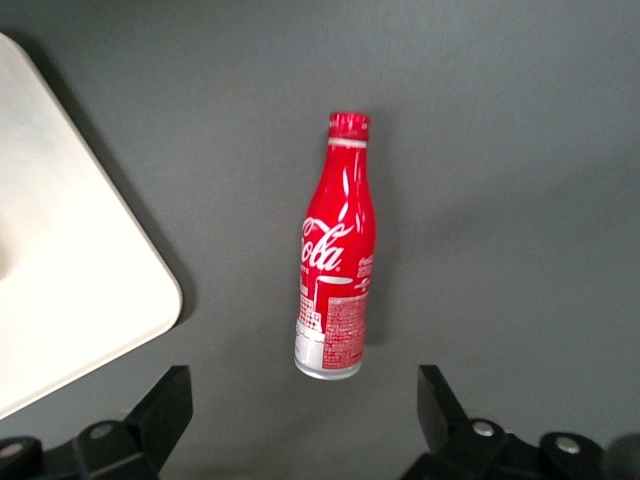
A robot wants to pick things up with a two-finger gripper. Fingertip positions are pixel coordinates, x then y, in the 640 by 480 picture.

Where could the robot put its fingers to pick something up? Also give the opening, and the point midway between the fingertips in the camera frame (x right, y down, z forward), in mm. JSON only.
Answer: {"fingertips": [[290, 241], [388, 251]], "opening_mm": 72, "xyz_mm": [10, 5, 282]}

